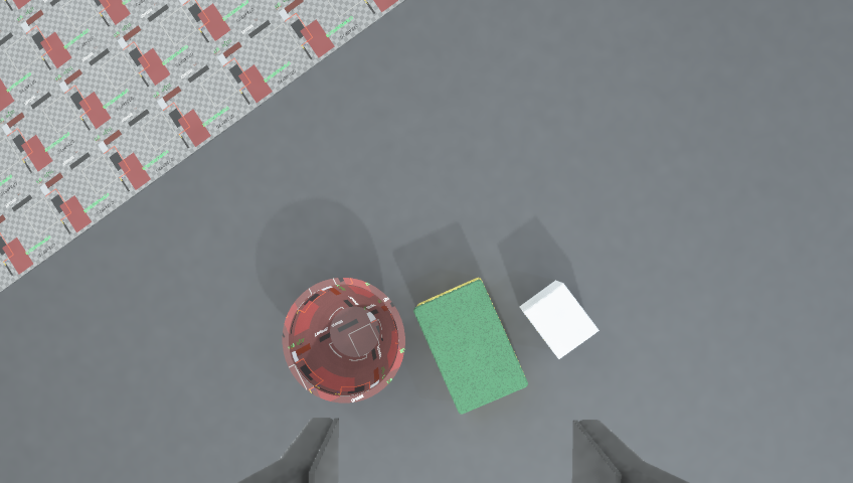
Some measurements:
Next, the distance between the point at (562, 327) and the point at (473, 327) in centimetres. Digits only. 6.6
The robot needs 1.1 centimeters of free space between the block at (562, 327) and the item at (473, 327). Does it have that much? yes
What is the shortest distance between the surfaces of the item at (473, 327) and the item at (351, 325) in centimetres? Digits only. 1.1
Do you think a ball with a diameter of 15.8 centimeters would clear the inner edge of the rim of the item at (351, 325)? no
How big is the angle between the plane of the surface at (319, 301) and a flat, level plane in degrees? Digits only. 63
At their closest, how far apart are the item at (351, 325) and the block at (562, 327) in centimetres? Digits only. 9.0
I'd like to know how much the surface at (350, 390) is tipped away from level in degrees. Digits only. 72
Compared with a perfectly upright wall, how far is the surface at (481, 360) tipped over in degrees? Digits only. 90
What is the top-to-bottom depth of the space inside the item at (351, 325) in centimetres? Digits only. 4.0
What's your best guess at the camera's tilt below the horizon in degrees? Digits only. 85
